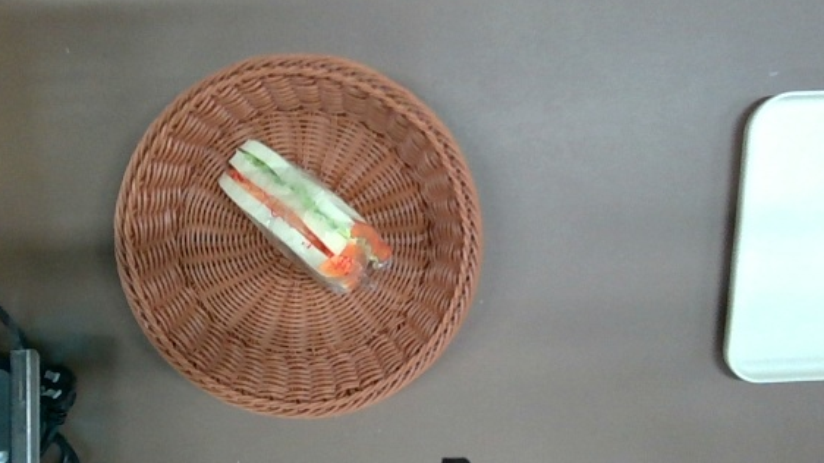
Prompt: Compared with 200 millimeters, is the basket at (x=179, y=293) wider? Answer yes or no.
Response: yes

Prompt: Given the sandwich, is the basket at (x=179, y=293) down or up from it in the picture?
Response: down

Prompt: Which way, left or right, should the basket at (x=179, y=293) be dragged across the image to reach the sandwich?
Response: right

